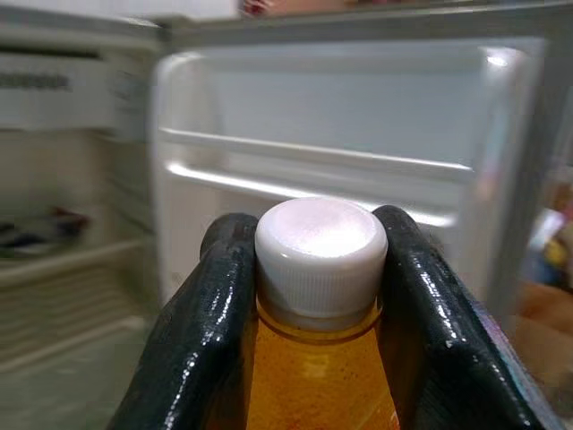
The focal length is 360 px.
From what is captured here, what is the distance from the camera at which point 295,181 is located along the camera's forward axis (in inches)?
13.39

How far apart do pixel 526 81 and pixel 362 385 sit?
9.86 inches

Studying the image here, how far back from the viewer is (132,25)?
0.487m

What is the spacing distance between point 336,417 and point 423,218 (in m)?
0.217

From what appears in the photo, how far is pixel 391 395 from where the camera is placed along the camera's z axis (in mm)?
77

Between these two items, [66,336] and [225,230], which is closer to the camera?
[225,230]

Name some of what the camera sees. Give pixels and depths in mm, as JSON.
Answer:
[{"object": "white cap", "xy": [321, 245], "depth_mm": 72}]

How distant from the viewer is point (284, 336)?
0.077m

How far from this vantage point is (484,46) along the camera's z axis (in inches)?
10.60

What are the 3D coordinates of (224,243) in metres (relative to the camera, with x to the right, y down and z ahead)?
(-0.013, 0.007, 0.075)

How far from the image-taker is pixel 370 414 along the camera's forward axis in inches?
3.41

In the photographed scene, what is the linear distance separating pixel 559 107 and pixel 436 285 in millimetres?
260

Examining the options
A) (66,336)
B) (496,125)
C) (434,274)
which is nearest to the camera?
(434,274)

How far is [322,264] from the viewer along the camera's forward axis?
69 mm

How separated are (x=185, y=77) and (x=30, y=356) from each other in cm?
51.9

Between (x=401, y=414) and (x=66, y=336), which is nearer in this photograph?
(x=401, y=414)

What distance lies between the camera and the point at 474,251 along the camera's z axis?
0.266m

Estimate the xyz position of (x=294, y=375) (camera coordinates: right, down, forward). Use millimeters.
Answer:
(2, 37, 82)
